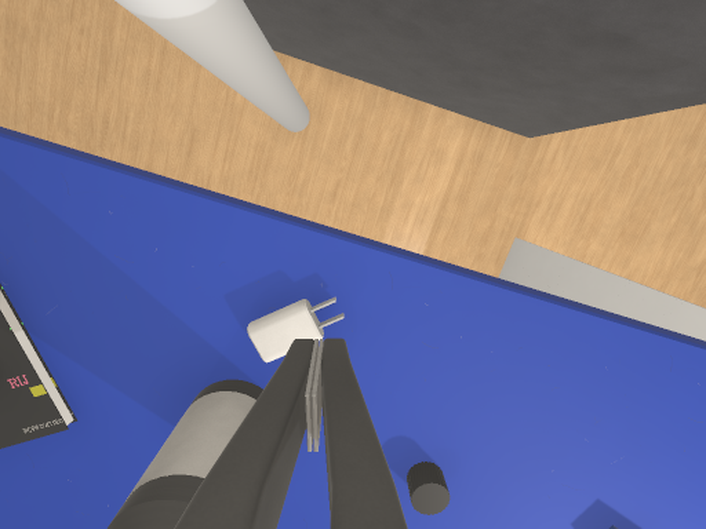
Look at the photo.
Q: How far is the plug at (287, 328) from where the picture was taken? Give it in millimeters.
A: Around 241 millimetres.
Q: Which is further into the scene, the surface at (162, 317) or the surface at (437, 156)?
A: It's the surface at (437, 156).
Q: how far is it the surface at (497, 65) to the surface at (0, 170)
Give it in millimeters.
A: Approximately 733 millimetres.
